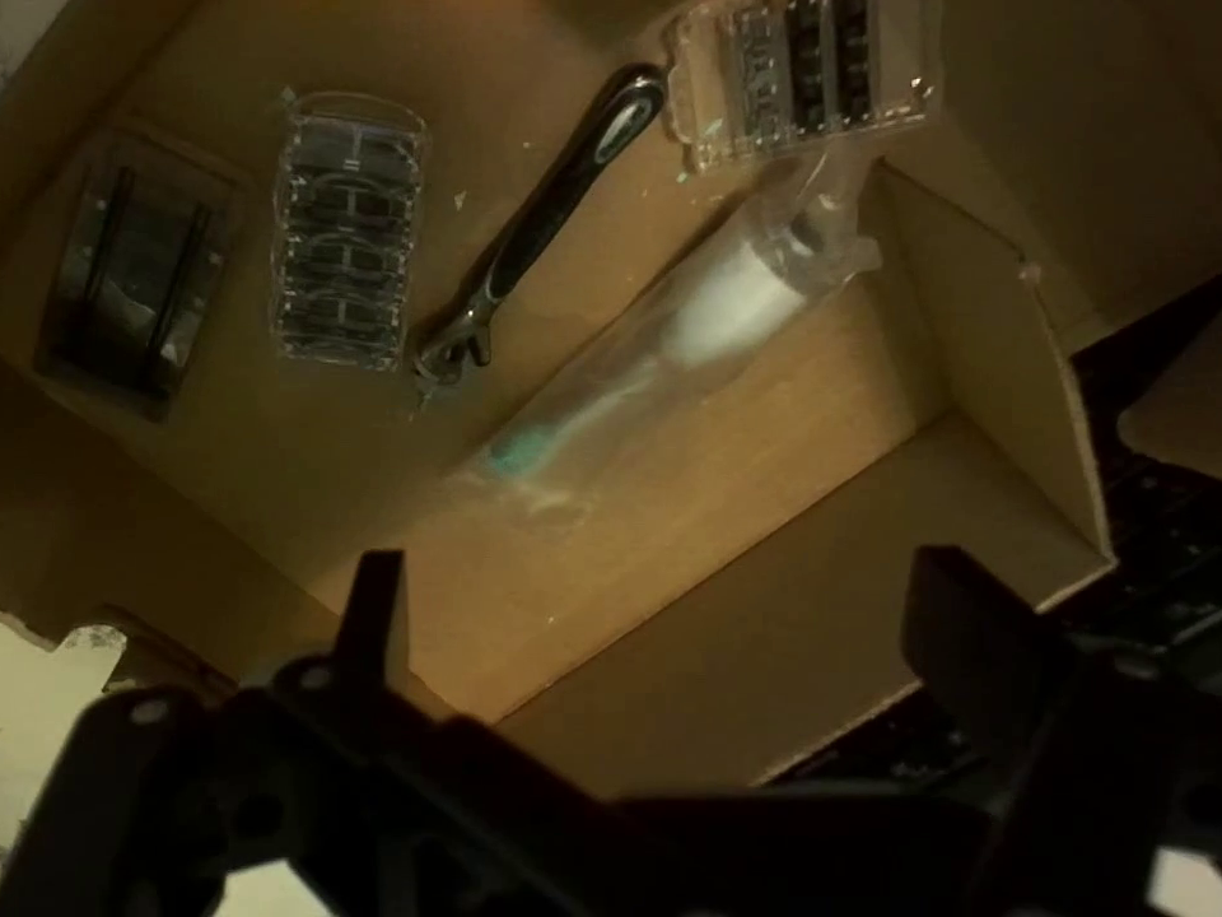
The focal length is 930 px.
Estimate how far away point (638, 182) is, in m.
0.311
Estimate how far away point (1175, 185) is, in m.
0.303
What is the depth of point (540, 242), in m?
0.312
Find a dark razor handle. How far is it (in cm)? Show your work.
Position in the image: (546, 212)
Opposite edges: (434, 381), (658, 70)
Span in the image = sqrt((658 - 434)^2 + (381 - 70)^2) = 383 px
Real span: about 12.3 cm
Depth = focal length * real span / span in the image = 930 * 12.3 / 383 = 29.9 cm
